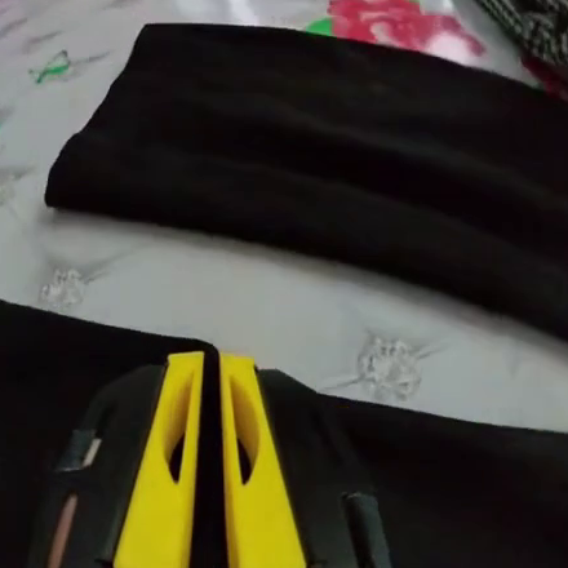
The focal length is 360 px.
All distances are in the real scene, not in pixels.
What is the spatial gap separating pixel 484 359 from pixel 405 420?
0.188 ft

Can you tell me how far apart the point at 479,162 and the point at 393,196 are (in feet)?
0.230

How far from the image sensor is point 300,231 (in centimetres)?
20.1

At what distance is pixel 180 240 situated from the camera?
0.206 meters

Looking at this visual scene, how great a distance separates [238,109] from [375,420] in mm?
209

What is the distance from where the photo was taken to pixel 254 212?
8.04 inches

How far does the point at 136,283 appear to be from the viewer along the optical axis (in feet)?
0.641

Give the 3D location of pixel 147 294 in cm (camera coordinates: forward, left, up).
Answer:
(19.3, 7.5, -0.5)

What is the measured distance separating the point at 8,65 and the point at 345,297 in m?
0.439

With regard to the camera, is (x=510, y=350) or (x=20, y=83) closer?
(x=510, y=350)

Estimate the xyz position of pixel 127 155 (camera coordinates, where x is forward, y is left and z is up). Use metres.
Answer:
(0.219, 0.098, 0.088)

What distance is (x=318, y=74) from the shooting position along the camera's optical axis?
9.88 inches

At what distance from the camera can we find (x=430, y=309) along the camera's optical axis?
0.193m

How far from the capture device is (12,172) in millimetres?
233

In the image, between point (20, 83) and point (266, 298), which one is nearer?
point (266, 298)

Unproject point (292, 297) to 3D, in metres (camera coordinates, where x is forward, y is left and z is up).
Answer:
(0.193, -0.005, -0.007)

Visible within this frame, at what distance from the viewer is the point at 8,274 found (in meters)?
0.198

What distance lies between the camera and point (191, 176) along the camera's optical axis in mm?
214

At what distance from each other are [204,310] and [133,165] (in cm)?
10.8

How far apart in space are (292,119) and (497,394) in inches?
7.91
